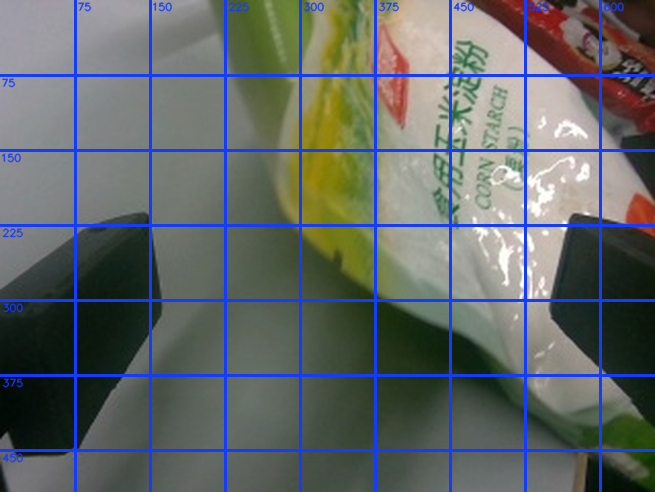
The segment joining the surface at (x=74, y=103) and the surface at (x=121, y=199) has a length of 0.041m.
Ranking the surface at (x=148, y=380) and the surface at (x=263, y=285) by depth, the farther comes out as the surface at (x=263, y=285).
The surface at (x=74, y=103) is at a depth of 0.144m.
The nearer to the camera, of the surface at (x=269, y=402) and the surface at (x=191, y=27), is the surface at (x=269, y=402).
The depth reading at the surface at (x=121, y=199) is 0.131m.
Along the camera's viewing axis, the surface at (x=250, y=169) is 0.158m out.
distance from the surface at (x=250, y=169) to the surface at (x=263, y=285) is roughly 0.047m
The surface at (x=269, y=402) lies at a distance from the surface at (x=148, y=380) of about 0.031m.
